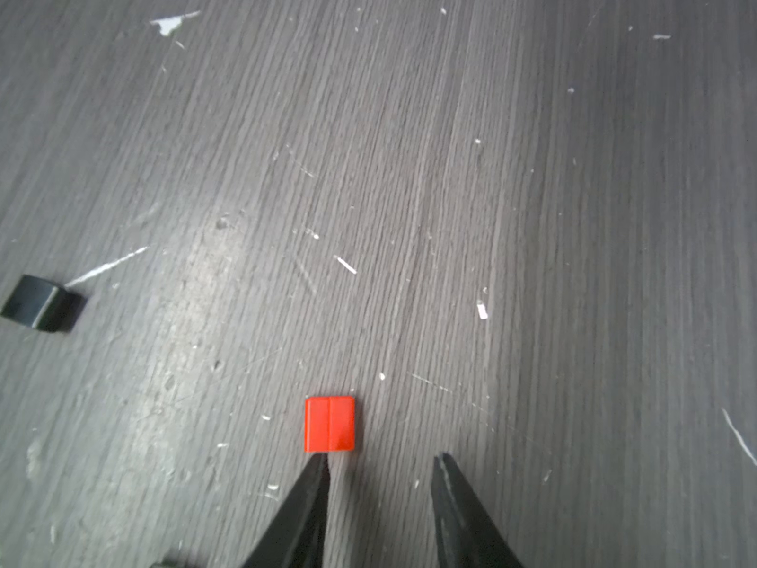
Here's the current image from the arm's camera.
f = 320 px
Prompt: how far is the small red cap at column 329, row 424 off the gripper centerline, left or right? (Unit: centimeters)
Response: 2.1 centimeters left

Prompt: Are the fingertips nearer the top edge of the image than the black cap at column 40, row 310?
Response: No

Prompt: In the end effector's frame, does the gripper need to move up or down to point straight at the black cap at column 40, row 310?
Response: Up

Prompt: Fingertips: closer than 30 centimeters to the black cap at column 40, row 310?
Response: Yes

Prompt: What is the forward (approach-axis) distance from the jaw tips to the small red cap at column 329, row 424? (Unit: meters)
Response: 0.016 meters

